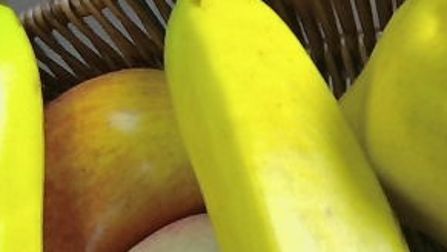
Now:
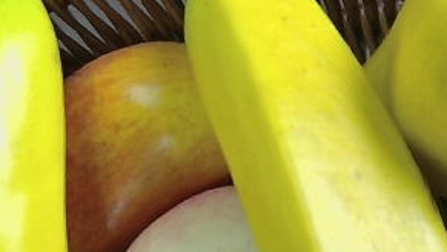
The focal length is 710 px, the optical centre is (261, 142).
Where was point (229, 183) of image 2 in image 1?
[206, 213]
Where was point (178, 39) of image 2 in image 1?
[161, 66]
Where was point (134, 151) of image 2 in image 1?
[113, 178]
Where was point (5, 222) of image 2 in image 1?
out of view
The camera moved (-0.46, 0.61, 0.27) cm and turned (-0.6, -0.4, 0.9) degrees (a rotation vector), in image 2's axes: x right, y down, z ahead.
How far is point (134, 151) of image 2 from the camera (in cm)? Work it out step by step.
Same point in image 1: (113, 178)
Lens distortion: small
Without the rotation = (113, 178) rotated by (0.6, 0.4, -0.9) degrees = (119, 173)
Disparity in y = 173 - 151 = 22 px
Pixels from centre = 173 - 142 = 31 px
Depth = (focal length × move down - pixels from centre × move ahead) / disparity = (710 × 0.61 - 31 × 0.27) / 22 = (433.1 - 8.37) / 22 = 424.73 / 22 = 19.3 cm
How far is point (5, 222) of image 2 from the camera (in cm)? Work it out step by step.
Same point in image 1: out of view, so can't triangulate
Estimated depth ≈ 16.5 cm
